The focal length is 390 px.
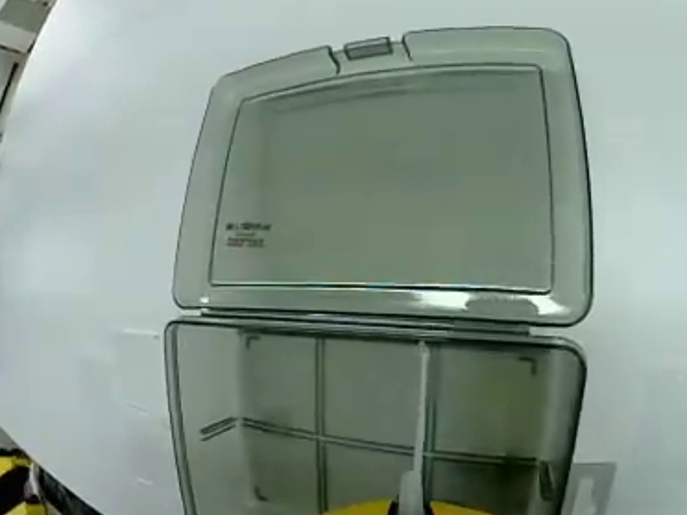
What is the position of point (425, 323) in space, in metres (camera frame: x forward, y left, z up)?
(0.125, -0.027, -0.022)

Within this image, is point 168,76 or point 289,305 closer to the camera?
point 289,305

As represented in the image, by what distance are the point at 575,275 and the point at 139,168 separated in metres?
0.27

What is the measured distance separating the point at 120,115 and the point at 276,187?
0.681 feet

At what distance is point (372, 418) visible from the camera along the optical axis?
0.540 ft

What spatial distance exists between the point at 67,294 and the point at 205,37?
0.774ft

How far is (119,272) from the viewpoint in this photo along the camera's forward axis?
247mm

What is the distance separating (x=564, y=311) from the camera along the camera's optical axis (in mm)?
107

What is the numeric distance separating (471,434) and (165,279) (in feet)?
0.64

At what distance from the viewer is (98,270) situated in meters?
0.26

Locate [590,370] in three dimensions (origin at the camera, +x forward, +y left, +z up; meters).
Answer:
(0.130, -0.100, -0.043)

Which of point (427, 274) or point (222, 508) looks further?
point (222, 508)

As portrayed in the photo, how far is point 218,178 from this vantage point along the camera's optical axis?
0.593ft

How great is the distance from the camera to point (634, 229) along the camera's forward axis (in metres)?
0.13

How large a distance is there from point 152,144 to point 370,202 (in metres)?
0.18

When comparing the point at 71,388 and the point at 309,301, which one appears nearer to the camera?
the point at 309,301

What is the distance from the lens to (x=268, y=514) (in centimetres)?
18.2

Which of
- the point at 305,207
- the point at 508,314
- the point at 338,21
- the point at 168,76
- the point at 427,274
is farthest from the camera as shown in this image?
the point at 168,76

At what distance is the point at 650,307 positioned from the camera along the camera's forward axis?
0.12 m

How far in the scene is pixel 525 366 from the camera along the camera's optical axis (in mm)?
141

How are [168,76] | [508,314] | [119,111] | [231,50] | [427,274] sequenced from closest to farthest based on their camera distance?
[508,314] < [427,274] < [231,50] < [168,76] < [119,111]

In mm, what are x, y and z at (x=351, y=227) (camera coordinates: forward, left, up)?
(155, -3, 12)

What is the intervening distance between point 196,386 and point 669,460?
222 millimetres
